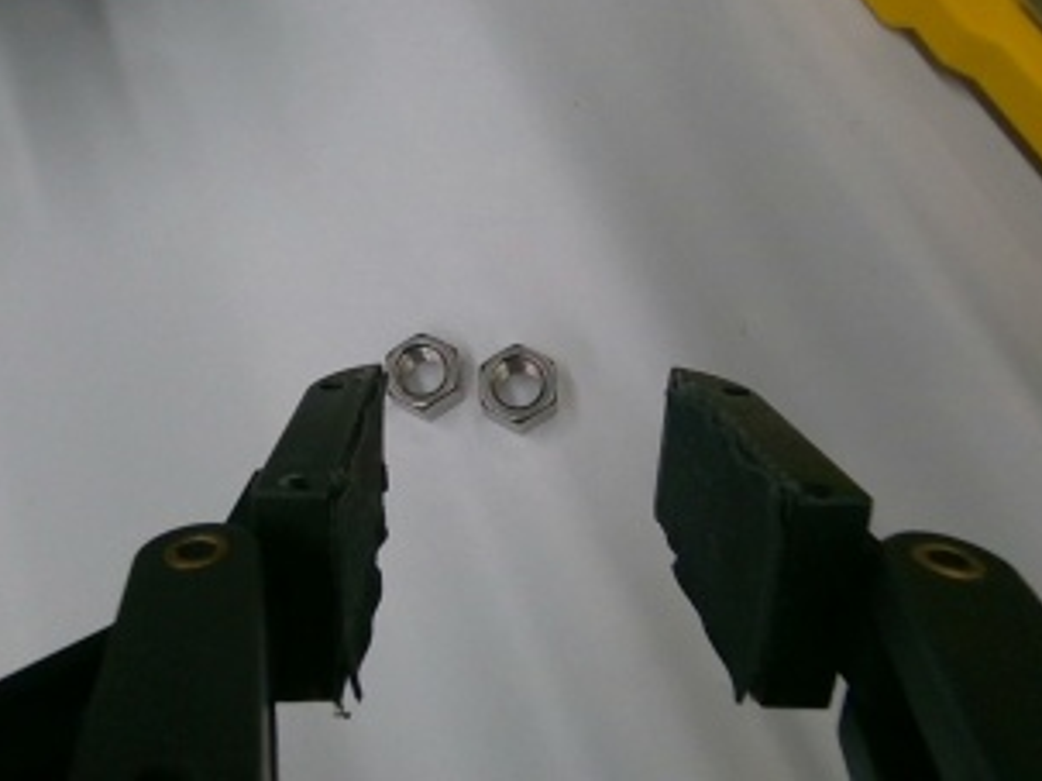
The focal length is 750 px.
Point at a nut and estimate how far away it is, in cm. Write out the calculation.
Pixel: (517, 373)
Edge pixels: (517, 345), (517, 428)
Span in pixels = 428 - 345 = 83 px
Actual span ≈ 2.3 cm
Depth = focal length · actual span / span in pixels = 750 · 2.3 / 83 = 20.8 cm
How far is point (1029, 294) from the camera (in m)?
0.204
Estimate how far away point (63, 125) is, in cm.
27.1
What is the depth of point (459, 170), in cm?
24.1
